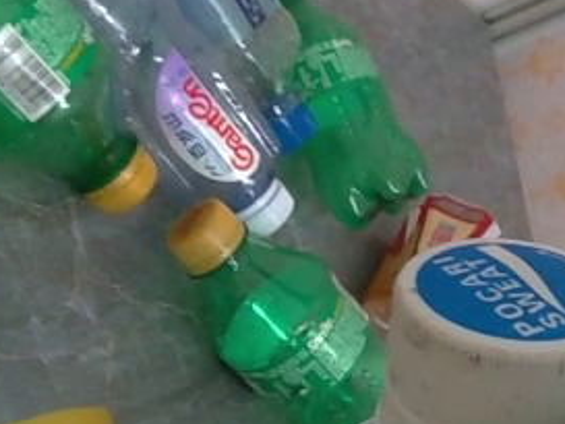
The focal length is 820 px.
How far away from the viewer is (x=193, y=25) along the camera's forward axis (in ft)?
1.188

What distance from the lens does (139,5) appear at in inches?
13.04

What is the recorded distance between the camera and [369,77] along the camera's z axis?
0.446m

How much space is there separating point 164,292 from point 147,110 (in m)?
0.083

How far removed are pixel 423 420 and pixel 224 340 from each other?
0.266 m

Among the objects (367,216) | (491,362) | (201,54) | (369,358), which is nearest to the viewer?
(491,362)

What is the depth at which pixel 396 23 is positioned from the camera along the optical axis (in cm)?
64.0

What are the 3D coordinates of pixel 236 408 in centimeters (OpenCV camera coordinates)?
(-2.0, 8.9, 38.5)

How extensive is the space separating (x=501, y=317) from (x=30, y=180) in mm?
266

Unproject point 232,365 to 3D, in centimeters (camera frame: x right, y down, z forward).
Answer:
(-2.1, 6.6, 36.5)

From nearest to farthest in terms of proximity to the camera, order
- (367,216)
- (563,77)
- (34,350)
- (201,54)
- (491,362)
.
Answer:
(491,362)
(34,350)
(201,54)
(367,216)
(563,77)

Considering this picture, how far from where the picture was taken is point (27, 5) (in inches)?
10.77

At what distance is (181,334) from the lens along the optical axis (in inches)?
14.59

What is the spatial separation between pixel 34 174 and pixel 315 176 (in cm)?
16.6

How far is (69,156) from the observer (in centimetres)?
31.3

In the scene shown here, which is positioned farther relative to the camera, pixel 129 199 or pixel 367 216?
pixel 367 216

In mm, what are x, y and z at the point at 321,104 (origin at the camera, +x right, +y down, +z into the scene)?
(22, -58, 435)

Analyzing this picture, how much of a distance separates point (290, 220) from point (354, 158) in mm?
53

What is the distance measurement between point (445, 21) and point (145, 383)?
49.6cm

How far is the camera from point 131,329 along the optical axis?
351 millimetres

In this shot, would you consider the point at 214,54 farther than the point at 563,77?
No

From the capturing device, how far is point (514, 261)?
10.8cm

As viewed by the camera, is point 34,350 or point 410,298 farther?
point 34,350
